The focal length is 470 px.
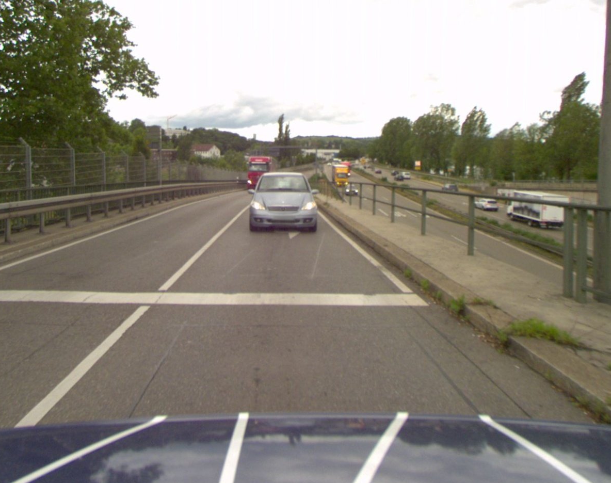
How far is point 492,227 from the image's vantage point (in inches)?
1838

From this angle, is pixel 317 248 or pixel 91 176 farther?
pixel 91 176

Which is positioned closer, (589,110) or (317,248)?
(317,248)

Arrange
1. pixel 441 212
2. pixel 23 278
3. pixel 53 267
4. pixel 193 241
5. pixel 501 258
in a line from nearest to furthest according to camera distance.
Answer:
1. pixel 23 278
2. pixel 53 267
3. pixel 193 241
4. pixel 501 258
5. pixel 441 212

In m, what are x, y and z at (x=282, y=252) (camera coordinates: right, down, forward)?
(-0.57, 0.20, 9.69)

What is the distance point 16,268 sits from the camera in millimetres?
7777

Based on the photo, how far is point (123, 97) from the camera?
18719 mm

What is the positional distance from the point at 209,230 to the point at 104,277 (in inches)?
240

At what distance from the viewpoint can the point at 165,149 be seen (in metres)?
22.0

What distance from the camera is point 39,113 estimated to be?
12294 millimetres

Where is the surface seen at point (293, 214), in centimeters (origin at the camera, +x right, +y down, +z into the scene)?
(-41, -73, 1238)

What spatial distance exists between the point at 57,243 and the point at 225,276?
180 inches

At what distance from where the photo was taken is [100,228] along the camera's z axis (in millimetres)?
12025

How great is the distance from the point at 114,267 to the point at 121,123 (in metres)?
18.9

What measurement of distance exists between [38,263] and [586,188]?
6182cm

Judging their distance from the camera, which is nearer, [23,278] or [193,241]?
[23,278]

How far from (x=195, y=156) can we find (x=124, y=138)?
2073 centimetres

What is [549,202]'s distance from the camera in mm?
48251

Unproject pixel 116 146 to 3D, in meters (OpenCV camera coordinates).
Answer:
(-9.93, -4.86, 22.87)

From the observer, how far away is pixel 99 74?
59.3ft

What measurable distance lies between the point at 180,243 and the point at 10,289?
4.53 meters

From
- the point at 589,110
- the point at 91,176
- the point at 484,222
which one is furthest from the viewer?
the point at 589,110

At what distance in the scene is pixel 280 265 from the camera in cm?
831
